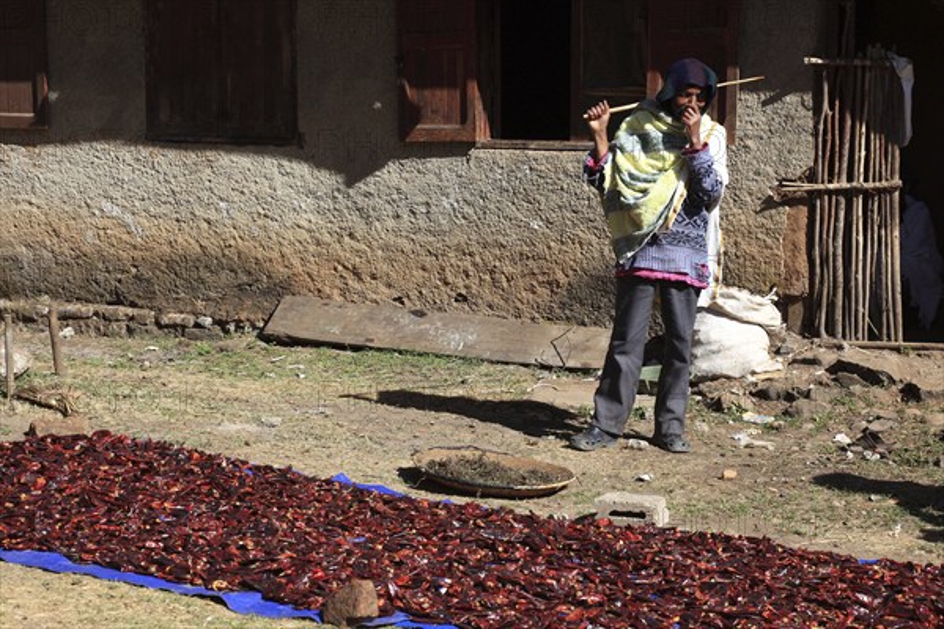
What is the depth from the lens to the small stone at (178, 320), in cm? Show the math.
Edges: (156, 319), (195, 320)
Physical span parallel to the image plane ≈ 26.8 cm
Span in the image = √((195 − 156)² + (320 − 319)²) = 39 px
Focal length ≈ 1640 px
Distance = focal length × physical span ÷ span in the image = 1640 × 26.8 ÷ 39 = 1127.0 cm
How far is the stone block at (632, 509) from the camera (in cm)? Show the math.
Edges: (593, 506), (668, 511)
Physical span parallel to the image plane ≈ 30.6 cm
Span in the image = √((668 − 593)² + (511 − 506)²) = 75 px
Distance = focal length × physical span ÷ span in the image = 1640 × 30.6 ÷ 75 = 669.1 cm
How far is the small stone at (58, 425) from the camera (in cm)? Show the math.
Edges: (27, 428), (89, 425)
Physical span parallel to the image plane ≈ 29.6 cm
Span in the image = √((89 − 27)² + (428 − 425)²) = 62 px
Distance = focal length × physical span ÷ span in the image = 1640 × 29.6 ÷ 62 = 783.0 cm
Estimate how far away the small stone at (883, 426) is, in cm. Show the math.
Edges: (867, 427), (897, 423)
Physical span parallel to the image plane ≈ 16.1 cm
Span in the image = √((897 − 867)² + (427 − 423)²) = 30 px
Distance = focal length × physical span ÷ span in the image = 1640 × 16.1 ÷ 30 = 880.1 cm
